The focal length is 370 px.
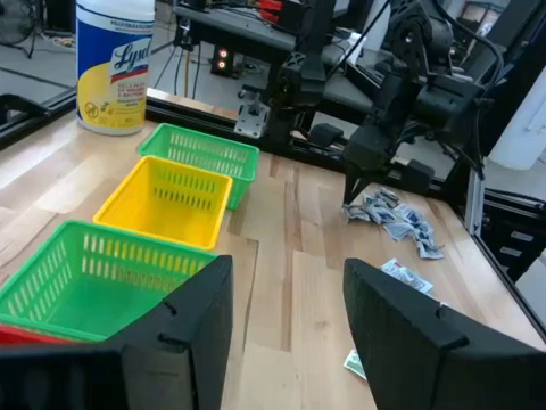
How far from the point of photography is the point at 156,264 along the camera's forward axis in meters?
0.332

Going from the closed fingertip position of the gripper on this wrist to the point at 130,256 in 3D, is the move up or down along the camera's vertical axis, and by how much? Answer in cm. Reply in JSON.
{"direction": "down", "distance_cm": 2.7}

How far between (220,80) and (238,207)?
3.571 m

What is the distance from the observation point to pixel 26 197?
41.1cm

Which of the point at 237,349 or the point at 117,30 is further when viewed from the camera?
the point at 117,30

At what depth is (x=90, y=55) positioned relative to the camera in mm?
523

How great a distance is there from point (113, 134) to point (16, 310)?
0.394 metres

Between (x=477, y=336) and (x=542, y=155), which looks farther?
(x=542, y=155)

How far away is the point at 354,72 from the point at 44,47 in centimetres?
365.8

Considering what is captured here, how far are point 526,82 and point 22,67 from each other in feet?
11.871

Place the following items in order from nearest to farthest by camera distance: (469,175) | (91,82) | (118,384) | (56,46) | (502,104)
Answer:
1. (118,384)
2. (91,82)
3. (502,104)
4. (469,175)
5. (56,46)

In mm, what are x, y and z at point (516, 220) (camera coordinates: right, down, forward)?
(486, 31, 749)

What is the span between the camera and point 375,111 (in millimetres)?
522

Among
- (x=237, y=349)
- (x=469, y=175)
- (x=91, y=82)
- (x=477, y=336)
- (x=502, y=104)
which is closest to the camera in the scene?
(x=477, y=336)

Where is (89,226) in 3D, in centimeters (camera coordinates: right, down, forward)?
(-16.1, 1.8, 31.6)

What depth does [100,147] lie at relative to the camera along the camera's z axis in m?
0.552

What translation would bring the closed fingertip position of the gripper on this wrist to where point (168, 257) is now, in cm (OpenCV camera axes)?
(-10.0, 2.8, 22.0)

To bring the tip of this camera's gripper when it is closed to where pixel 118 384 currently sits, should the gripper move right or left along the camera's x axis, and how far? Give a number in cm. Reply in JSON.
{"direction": "left", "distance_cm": 2.1}

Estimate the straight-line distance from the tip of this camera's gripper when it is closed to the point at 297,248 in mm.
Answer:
367

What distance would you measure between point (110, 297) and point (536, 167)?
15.325 ft

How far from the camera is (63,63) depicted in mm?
3354

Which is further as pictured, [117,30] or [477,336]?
[117,30]

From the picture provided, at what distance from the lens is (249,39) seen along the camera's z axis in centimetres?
99.1

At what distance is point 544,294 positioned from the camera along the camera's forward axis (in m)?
2.165

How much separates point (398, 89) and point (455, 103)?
0.249ft

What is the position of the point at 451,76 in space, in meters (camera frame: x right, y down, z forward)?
(0.227, -0.163, 0.478)

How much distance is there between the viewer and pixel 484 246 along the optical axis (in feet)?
2.029
